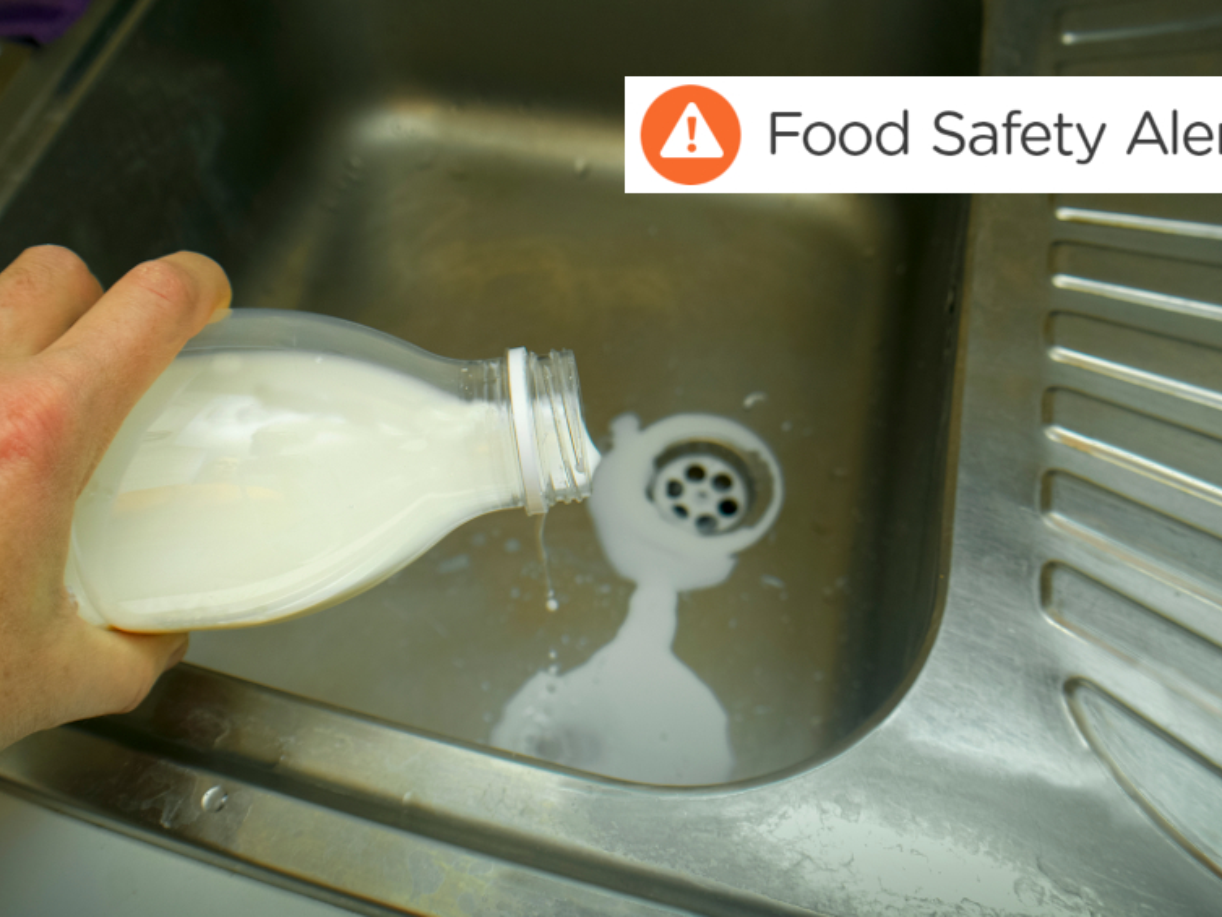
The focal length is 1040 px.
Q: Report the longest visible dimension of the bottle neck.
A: 0.039 m.
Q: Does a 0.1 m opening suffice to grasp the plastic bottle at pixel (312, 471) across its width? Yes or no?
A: Yes.
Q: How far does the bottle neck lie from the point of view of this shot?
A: 0.275 m.
